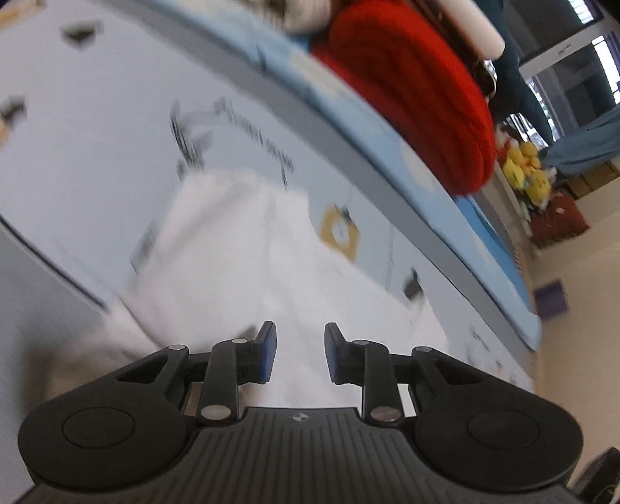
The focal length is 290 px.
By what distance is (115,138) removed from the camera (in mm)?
205

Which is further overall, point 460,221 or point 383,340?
point 460,221

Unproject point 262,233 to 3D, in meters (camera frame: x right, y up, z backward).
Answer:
(-0.038, 0.026, -0.277)

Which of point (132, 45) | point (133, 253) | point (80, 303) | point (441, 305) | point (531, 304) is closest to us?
point (80, 303)

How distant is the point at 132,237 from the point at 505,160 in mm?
1522

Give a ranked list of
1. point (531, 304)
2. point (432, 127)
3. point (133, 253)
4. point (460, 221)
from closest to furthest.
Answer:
1. point (133, 253)
2. point (432, 127)
3. point (460, 221)
4. point (531, 304)

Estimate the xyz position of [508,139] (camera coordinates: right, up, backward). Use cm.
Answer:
(117.2, 68.4, -123.0)

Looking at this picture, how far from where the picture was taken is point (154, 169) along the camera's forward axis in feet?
0.74

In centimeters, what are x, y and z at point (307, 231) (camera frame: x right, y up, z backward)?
(0.6, 3.2, -31.7)

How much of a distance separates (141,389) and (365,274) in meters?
0.32

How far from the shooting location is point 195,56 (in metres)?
0.31

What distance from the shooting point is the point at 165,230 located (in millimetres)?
214

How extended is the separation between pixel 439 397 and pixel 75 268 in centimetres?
22.0

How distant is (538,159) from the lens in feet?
3.48

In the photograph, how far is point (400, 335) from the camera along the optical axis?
360mm

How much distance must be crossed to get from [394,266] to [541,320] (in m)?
1.51

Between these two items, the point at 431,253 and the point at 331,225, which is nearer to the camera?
the point at 331,225

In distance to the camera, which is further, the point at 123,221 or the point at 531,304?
the point at 531,304

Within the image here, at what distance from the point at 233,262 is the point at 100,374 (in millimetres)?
145

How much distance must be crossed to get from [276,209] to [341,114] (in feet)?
0.87

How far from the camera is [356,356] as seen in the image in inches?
3.95

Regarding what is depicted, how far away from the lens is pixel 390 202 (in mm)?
474

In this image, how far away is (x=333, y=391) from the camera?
0.26m
